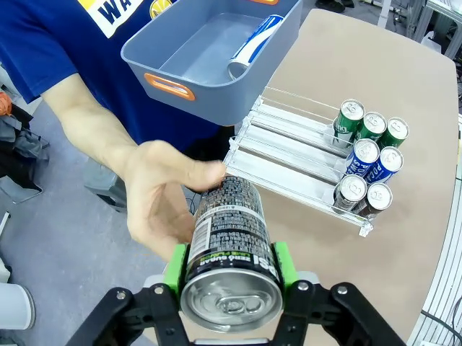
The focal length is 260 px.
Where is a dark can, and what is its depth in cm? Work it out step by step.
Position in the image: (231, 233)
Edge pixels: (189, 246), (274, 262)
Size in pixels = √((274 − 189)² + (262 − 246)²) = 86 px
Real size ≈ 4.4 cm
Depth = focal length × real size / size in pixels = 260 × 4.4 / 86 = 13.3 cm
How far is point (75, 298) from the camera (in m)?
1.430
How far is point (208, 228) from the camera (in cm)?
13.5
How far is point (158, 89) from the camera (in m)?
0.339
